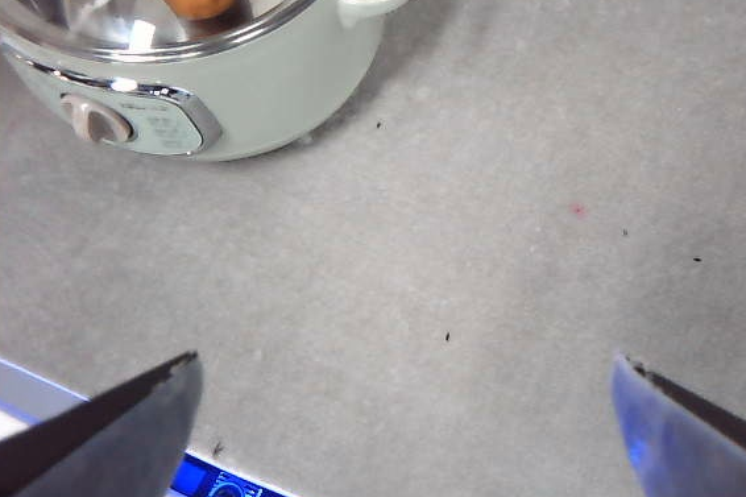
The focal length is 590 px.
(1) Quick one: fingertip distance to the pot handle, in cm?
Solution: 26.2
